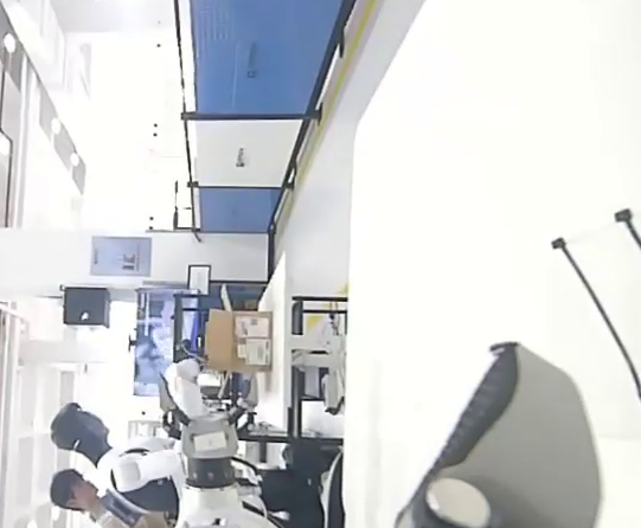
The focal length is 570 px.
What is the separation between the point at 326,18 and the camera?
333.8cm

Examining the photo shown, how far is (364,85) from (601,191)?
2.957 meters

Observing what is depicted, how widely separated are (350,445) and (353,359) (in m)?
0.127

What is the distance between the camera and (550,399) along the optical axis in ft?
0.324

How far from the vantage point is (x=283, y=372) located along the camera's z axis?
177.7 cm

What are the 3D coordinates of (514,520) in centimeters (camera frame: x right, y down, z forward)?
(2.8, 3.9, 8.4)

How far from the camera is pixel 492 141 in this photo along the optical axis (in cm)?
47.8

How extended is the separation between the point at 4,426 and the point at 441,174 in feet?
18.184

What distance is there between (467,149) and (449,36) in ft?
0.403

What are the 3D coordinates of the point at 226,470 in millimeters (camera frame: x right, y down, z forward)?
(-108, 254, 621)

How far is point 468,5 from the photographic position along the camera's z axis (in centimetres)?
54.1

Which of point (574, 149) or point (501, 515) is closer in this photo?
point (501, 515)

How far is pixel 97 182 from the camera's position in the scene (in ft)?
18.125

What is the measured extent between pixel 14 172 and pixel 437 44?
562.3 centimetres

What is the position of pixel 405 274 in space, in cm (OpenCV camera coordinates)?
(8.6, 1.9, 63.8)

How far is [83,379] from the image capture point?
5.127 m

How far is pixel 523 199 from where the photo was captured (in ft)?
1.397

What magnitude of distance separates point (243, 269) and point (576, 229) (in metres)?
4.938

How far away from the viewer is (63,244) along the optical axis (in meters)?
4.418
